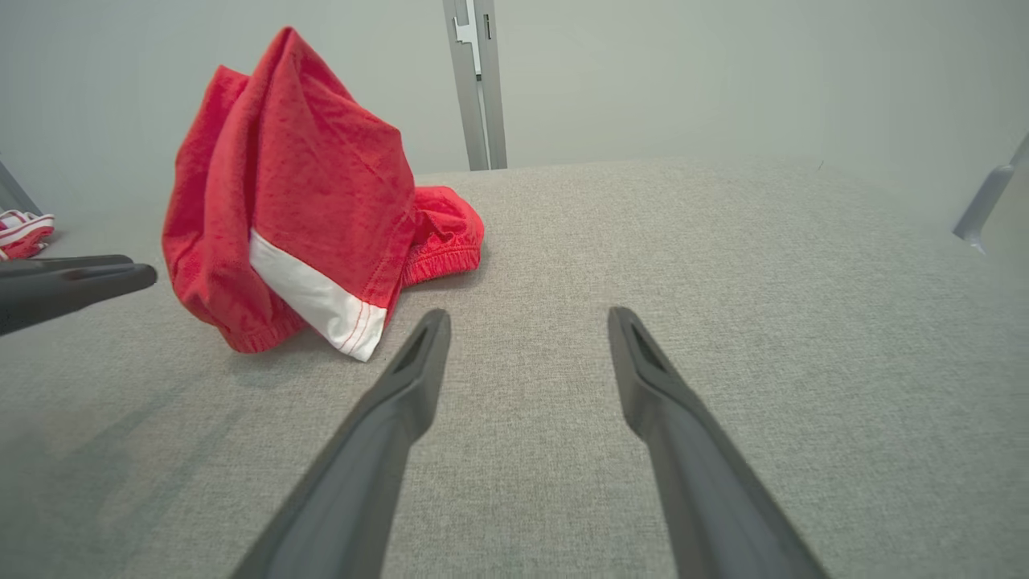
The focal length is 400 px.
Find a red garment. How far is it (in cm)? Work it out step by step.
Position in the image: (305, 227)
Endpoints: (195, 313), (390, 126)
Apparent size = √((390 - 195)² + (313 - 126)²) = 270 px
Actual size ≈ 14.7 cm
Distance from the camera = focal length × actual size / apparent size = 400 × 14.7 / 270 = 21.8 cm
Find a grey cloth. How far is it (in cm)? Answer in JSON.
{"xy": [838, 322], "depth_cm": 24.1}
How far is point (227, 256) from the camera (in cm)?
18.6
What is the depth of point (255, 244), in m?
0.195
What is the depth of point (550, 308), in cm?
26.3
